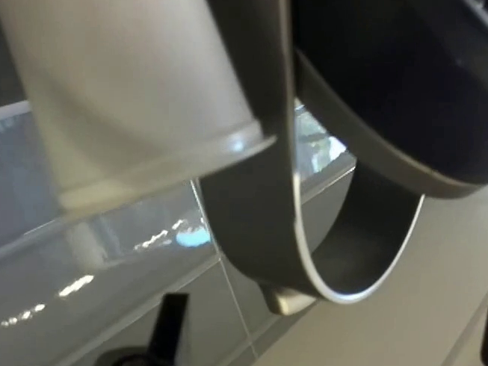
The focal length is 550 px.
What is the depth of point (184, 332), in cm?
13.9
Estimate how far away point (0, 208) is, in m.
0.404
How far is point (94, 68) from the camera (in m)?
0.096
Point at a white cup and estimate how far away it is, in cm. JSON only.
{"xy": [147, 123], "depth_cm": 9.6}
